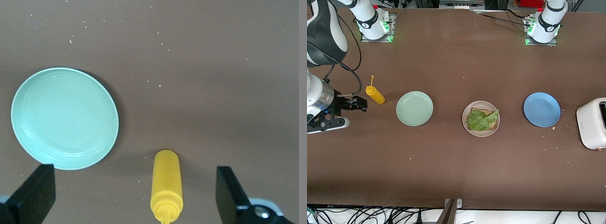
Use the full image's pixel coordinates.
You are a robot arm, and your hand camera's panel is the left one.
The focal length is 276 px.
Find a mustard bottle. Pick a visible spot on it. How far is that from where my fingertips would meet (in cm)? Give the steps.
Where the fingertips would meet: pixel (138, 172), depth ≈ 16.4 cm
Mustard bottle: pixel (166, 187), depth ≈ 41.1 cm
Ahead = object depth - fingertip depth = 41.1 - 16.4 = 24.7 cm
Right of the fingertips ≈ 2.6 cm
Down from the fingertips ≈ 11.4 cm
Distance = √(ahead² + right² + down²) = √(24.7² + 2.6² + 11.4²) = 27.3 cm
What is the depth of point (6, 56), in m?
0.50
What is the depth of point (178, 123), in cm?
52.0
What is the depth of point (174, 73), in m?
0.50
